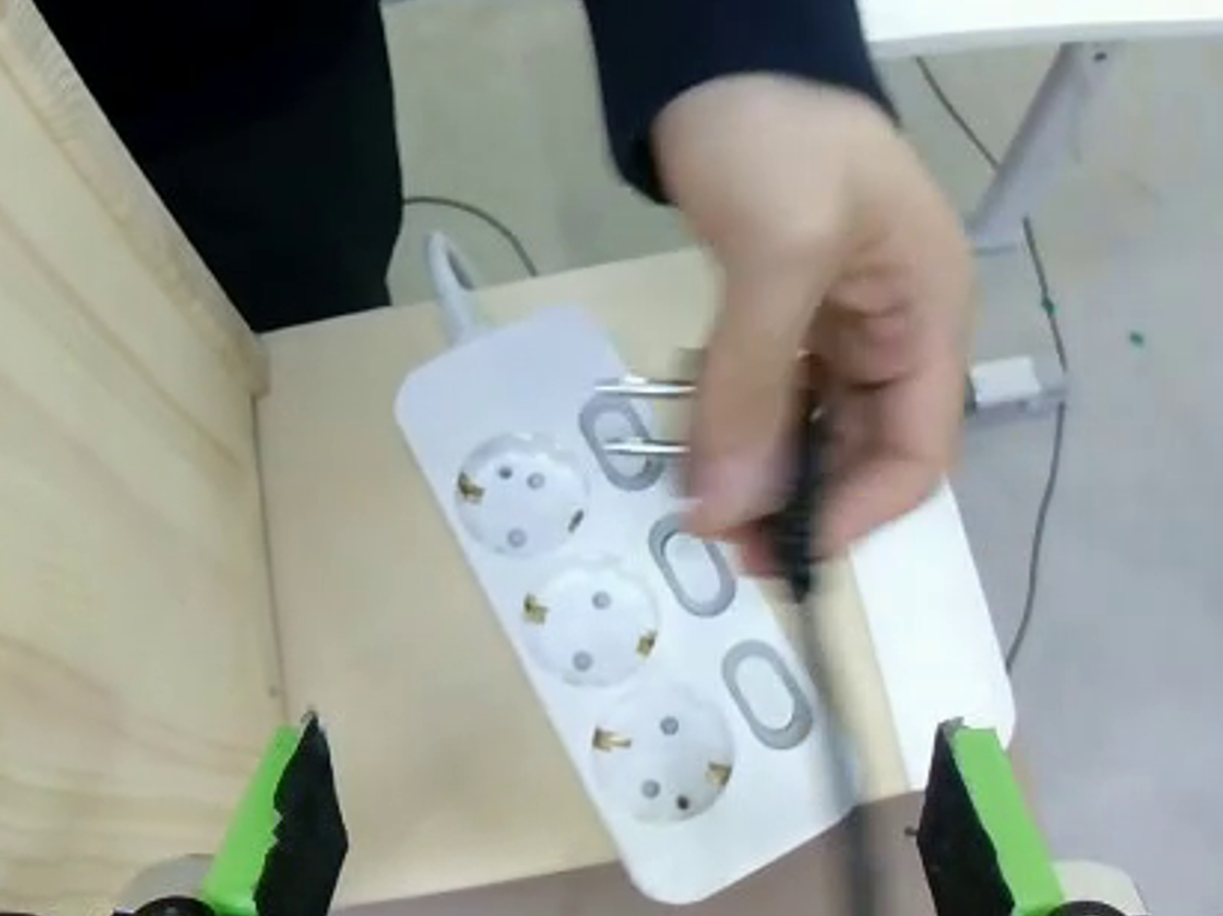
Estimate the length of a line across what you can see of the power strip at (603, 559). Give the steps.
True size ≈ 17.6 cm
Edge pixels: (481, 330), (766, 863)
Size in pixels = √((766 − 481)² + (863 − 330)²) = 604 px
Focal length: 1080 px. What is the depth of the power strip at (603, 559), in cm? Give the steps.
Distance from the camera = focal length × true size / size in pixels = 1080 × 17.6 / 604 = 31.5 cm
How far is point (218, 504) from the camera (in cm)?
30.0
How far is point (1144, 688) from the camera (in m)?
1.246
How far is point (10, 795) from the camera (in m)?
0.153
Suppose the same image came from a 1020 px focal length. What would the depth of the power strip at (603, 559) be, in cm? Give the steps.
Distance from the camera = focal length × true size / size in pixels = 1020 × 17.6 / 604 = 29.7 cm
